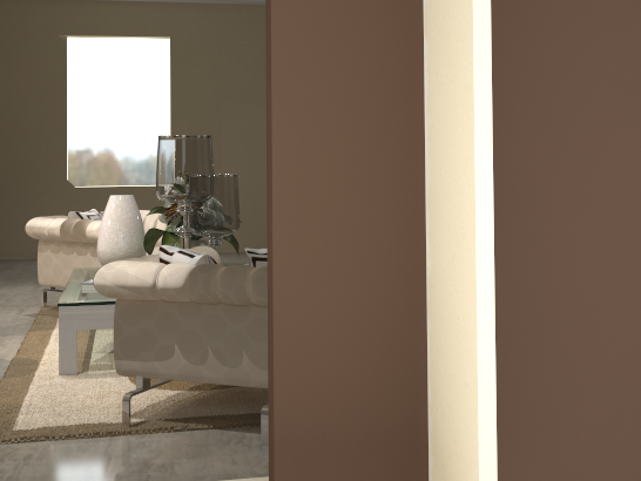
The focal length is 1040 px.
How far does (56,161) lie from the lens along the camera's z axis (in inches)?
362

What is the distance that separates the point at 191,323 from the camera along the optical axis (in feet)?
11.6

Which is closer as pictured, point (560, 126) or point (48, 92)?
point (560, 126)

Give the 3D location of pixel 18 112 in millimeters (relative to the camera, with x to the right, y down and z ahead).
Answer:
(-2618, -1120, 9096)

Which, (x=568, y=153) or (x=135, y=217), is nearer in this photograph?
(x=568, y=153)

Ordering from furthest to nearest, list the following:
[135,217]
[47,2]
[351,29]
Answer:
[47,2], [135,217], [351,29]

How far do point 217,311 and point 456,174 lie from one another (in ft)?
8.93

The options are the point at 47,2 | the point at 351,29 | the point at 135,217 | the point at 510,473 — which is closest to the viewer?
the point at 351,29

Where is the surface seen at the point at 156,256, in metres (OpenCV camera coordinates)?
(-0.59, 0.05, 3.83)

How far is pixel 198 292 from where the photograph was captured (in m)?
3.47

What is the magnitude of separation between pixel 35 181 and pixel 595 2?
869 cm

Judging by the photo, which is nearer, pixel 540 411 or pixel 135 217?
pixel 540 411

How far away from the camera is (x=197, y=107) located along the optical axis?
30.7 feet

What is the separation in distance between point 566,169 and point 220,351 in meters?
2.65

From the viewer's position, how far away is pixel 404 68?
0.92 metres

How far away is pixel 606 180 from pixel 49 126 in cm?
866

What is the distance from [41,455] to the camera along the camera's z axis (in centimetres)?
334

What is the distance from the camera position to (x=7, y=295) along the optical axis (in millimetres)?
6946

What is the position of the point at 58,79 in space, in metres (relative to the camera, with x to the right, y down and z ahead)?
(-2.30, -1.42, 9.13)

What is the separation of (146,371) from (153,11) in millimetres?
6173

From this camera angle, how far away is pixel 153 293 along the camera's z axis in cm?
356

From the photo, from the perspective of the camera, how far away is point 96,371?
4.48 meters

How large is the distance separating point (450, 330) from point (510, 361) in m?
0.11
